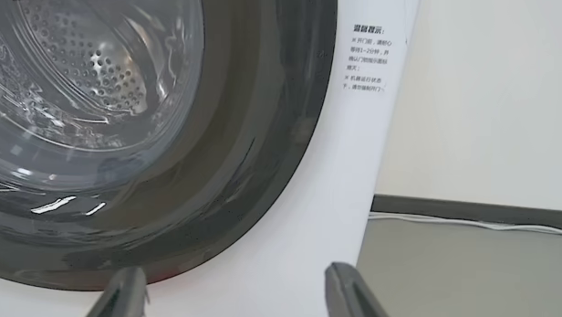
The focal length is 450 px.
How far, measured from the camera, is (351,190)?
0.392m

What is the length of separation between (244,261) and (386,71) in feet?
0.707

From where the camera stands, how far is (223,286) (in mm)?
445

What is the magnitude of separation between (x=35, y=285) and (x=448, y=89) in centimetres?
66.5

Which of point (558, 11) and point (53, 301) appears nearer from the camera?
point (53, 301)

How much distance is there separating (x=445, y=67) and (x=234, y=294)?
506 mm

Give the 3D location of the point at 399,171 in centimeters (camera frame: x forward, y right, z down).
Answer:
(84.3, 21.4, 2.6)

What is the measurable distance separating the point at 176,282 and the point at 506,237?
68.8cm

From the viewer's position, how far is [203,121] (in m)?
0.354

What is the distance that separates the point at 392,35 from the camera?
33.3cm

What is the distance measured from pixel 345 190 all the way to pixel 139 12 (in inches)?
8.96

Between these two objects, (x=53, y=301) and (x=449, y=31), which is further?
(x=449, y=31)

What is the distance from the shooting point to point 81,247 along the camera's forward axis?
0.398 meters

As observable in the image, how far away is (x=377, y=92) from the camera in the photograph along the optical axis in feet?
1.156

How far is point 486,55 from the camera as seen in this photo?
0.731 meters

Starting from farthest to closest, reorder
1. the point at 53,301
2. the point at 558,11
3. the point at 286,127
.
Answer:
the point at 558,11 > the point at 53,301 > the point at 286,127

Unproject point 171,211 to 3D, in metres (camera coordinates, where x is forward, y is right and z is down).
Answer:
(0.383, -0.096, 0.047)

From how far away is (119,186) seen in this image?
0.389 meters

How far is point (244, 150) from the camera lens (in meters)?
0.356

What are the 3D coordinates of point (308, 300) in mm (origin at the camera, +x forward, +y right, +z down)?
(454, 29, 146)

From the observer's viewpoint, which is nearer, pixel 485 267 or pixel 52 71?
pixel 52 71

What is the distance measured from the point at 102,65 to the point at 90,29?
31mm

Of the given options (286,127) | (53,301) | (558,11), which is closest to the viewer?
(286,127)
